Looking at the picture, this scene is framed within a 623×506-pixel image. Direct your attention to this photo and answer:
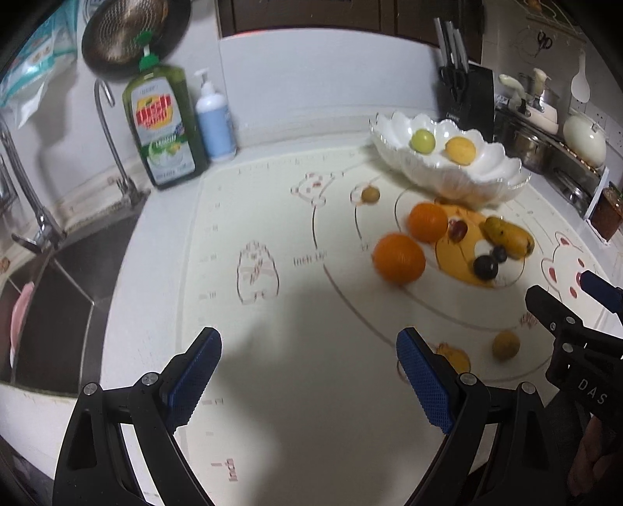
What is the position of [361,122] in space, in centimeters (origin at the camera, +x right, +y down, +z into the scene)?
(12.1, -32.5, 47.2)

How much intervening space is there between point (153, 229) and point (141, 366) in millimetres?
206

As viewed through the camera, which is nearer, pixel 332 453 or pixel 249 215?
pixel 332 453

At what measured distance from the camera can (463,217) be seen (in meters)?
0.272

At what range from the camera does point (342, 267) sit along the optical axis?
22.8 centimetres

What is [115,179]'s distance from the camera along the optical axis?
0.382 metres

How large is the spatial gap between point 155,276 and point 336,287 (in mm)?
201

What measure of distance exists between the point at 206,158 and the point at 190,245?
217mm

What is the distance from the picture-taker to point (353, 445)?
4.98 inches

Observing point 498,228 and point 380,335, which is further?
point 498,228

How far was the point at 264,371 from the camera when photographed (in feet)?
0.545

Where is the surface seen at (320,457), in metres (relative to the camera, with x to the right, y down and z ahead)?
(0.008, 0.130, 0.123)

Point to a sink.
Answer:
[51, 296]

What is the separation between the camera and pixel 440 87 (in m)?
0.431

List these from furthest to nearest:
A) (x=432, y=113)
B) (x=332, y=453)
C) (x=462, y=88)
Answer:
(x=432, y=113)
(x=462, y=88)
(x=332, y=453)

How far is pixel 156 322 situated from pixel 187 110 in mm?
323

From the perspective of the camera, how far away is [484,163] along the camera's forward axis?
34.5 cm

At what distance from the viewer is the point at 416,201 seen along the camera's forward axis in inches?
11.66
